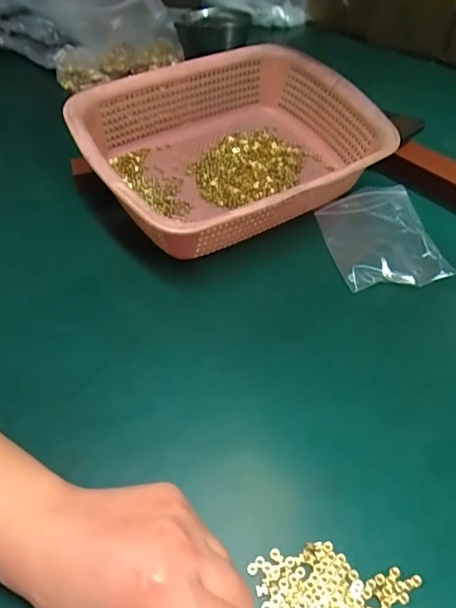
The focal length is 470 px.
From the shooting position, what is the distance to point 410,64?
2.788ft

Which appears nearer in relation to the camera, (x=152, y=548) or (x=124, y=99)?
(x=152, y=548)

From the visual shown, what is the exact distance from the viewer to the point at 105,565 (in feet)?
0.67

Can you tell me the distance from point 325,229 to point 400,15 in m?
0.58

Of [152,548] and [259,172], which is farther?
[259,172]

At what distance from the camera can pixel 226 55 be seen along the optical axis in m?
0.55

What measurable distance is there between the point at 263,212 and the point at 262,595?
299mm

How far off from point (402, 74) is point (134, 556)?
91.1 cm

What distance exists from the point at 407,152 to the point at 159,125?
0.30m

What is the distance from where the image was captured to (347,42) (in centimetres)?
84.7

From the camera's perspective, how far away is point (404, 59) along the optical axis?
85.0cm

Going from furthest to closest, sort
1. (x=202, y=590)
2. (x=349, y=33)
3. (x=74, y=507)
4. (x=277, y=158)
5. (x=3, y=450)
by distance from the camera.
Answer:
(x=349, y=33) > (x=277, y=158) > (x=3, y=450) > (x=74, y=507) > (x=202, y=590)

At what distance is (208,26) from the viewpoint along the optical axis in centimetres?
84.7

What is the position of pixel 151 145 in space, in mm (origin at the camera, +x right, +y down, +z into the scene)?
(-89, -184, 540)

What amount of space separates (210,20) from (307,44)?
0.25m

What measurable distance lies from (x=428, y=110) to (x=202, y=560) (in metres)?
0.87

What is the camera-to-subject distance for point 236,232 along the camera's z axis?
44.2 cm

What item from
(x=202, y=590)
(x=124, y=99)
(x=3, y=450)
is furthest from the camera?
(x=124, y=99)

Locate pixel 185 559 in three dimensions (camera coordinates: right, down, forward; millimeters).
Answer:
(-19, 112, 205)

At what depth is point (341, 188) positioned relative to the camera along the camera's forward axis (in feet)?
1.60

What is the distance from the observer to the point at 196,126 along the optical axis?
21.85 inches

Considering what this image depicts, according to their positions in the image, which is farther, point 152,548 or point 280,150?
point 280,150

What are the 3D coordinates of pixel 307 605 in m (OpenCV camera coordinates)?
(0.041, 0.155, 0.241)
